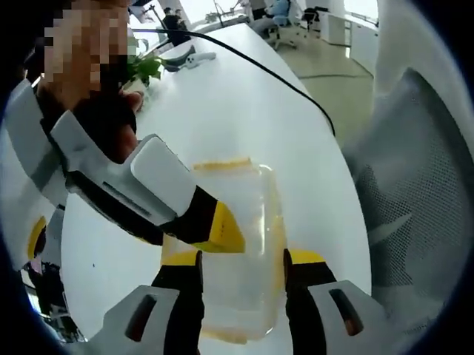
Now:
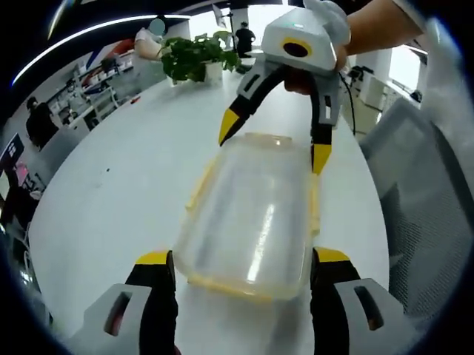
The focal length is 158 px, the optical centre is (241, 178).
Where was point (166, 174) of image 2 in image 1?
[131, 275]
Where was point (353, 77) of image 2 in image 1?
[308, 20]
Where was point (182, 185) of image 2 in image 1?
hidden
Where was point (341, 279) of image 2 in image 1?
on the gripper
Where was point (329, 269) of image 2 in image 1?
on the gripper
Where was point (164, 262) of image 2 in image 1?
on the gripper
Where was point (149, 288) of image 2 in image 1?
on the gripper
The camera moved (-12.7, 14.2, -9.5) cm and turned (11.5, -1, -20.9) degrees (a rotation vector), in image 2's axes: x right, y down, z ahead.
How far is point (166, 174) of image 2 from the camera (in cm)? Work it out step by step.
Same point in image 1: (131, 275)
Lens distortion: too large to triangulate
Depth by eye: about 26.7 cm
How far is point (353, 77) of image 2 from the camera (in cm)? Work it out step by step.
Same point in image 1: (308, 20)
Lens distortion: too large to triangulate
Depth by eye: about 246.5 cm
